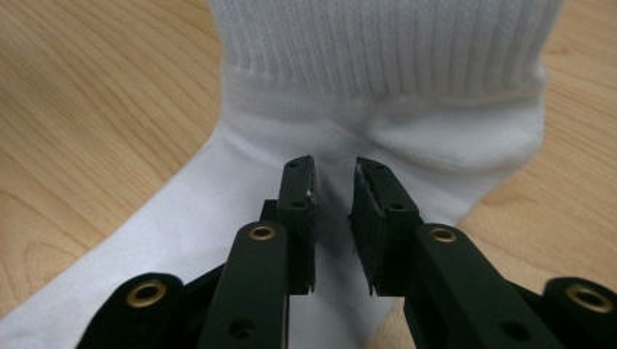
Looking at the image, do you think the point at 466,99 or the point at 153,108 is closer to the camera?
the point at 466,99

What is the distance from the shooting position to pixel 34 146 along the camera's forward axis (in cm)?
12.7

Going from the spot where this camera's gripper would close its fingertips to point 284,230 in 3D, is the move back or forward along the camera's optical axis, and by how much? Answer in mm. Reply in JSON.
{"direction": "back", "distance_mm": 43}

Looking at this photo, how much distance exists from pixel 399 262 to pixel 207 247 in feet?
0.175

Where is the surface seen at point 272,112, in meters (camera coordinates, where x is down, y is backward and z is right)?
(-0.021, -0.108, -0.012)

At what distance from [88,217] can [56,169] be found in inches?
1.09

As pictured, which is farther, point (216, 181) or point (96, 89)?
point (96, 89)

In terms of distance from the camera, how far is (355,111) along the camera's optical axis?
10.1 cm

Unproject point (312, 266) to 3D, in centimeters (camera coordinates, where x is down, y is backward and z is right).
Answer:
(2.3, -7.7, 0.1)

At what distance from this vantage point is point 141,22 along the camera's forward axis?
0.550 feet

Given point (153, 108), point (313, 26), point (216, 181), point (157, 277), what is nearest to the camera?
point (157, 277)

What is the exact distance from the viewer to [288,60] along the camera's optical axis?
0.092 meters

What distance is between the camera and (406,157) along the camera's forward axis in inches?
4.05

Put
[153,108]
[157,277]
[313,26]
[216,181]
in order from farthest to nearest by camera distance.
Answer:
[153,108] > [216,181] > [313,26] > [157,277]

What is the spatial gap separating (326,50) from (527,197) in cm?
9.4

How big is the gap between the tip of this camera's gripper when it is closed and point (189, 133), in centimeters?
6.5

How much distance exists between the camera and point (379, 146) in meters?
0.106

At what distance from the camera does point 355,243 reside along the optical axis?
92 mm

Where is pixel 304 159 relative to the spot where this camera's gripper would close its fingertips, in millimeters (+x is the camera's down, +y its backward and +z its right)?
(-11, 15, -10)

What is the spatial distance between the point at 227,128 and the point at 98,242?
0.059 metres

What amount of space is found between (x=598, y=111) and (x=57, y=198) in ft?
0.742

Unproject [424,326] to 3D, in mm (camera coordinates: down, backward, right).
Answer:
(32, -67, 25)

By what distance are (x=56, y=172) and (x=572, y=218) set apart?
194 mm

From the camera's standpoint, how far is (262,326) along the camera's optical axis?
47 mm

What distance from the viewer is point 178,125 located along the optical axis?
0.133 m

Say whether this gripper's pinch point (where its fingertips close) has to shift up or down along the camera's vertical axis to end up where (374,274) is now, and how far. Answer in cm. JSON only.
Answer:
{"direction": "down", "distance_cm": 1.8}

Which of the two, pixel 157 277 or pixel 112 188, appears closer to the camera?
pixel 157 277
